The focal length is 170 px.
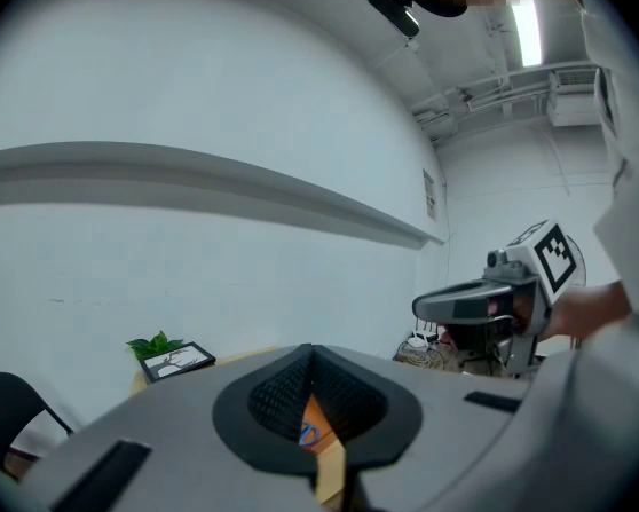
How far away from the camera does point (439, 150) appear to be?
2623 mm

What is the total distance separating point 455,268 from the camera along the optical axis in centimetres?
224.8

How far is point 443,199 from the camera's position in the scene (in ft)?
8.038

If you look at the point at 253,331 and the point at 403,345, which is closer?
the point at 253,331

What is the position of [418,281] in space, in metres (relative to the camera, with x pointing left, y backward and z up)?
(-1.207, -1.944, -0.301)

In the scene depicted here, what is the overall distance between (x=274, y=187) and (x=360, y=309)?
98.1cm

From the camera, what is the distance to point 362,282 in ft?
4.017

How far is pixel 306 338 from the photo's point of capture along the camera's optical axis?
90.7 cm

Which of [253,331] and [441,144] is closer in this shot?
[253,331]

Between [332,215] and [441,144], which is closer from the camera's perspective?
[332,215]

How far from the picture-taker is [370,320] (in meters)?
1.290

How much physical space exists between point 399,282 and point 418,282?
54.8 centimetres

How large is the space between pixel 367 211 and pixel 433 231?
53.00 inches

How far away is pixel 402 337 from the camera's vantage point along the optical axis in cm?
168.3

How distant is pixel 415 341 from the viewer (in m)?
1.574

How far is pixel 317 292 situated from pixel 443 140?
355.7cm

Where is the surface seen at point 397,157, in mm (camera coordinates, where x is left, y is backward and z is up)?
(-731, -1419, 914)

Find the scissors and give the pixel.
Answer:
(308, 433)
